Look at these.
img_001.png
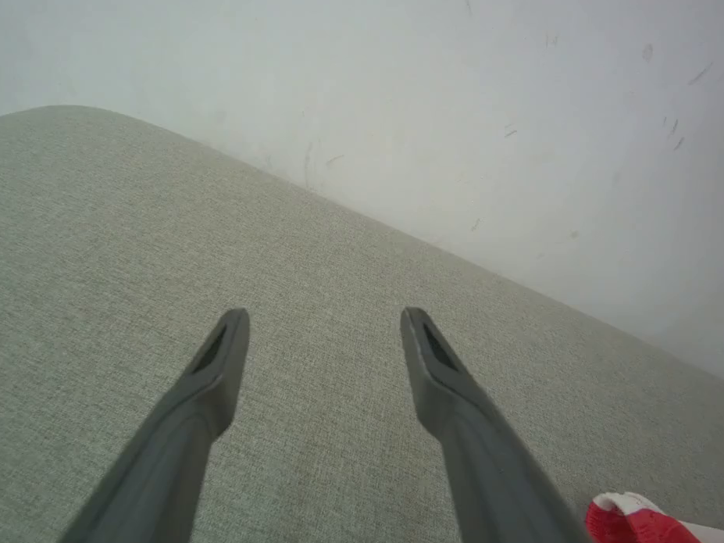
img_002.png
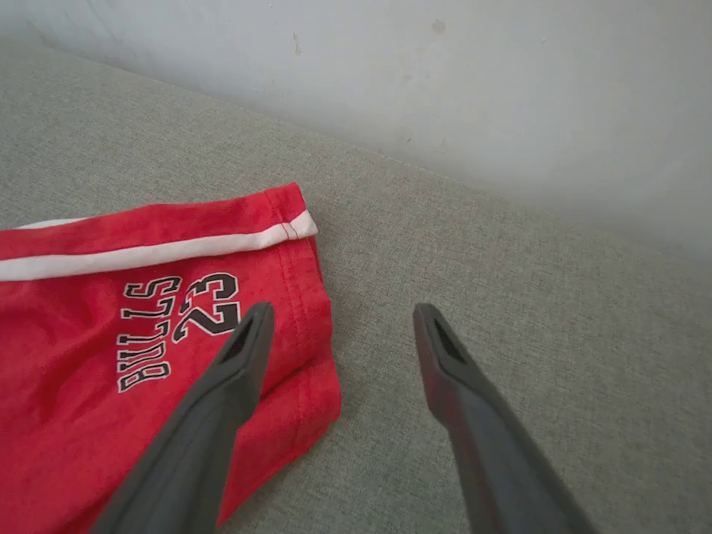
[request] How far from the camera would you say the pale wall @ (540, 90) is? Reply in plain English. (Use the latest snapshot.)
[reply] In camera coordinates, the pale wall @ (540, 90) has a depth of 11.0 inches.
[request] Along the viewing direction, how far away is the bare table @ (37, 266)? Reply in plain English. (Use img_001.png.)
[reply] The bare table @ (37, 266) is at a depth of 8.9 inches.
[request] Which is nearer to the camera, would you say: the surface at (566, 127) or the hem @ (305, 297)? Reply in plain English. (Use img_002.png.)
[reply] Depth-wise, of the surface at (566, 127) and the hem @ (305, 297), the nearer is the hem @ (305, 297).
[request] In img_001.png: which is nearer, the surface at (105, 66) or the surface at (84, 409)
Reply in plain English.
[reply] Of the surface at (84, 409) and the surface at (105, 66), the one nearer the lens is the surface at (84, 409).
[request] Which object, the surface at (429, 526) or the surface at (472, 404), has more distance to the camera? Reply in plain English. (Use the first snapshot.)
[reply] Of the surface at (429, 526) and the surface at (472, 404), the more distant from the viewpoint is the surface at (429, 526).
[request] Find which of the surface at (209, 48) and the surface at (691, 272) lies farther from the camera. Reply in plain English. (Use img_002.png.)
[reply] Comparing the surface at (209, 48) with the surface at (691, 272), the object at greater depth is the surface at (209, 48).
